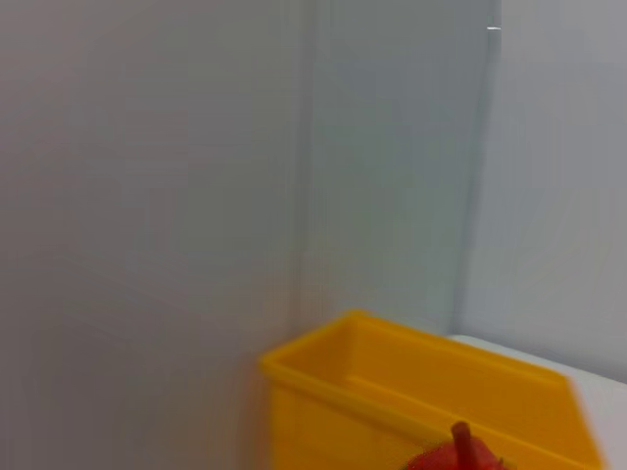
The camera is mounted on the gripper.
depth of pixel <112, 36> (cm)	29
pixel <439, 355> depth estimate (cm)	49
pixel <557, 70> depth value (cm)	72
distance from camera to pixel <327, 424> (cm)	41
deeper object, pixel <111, 130> vs pixel <434, 226>	pixel <434, 226>
pixel <209, 357> depth from viewpoint (cm)	40
Euclidean distance pixel <434, 226> to pixel <557, 70> (cm)	24
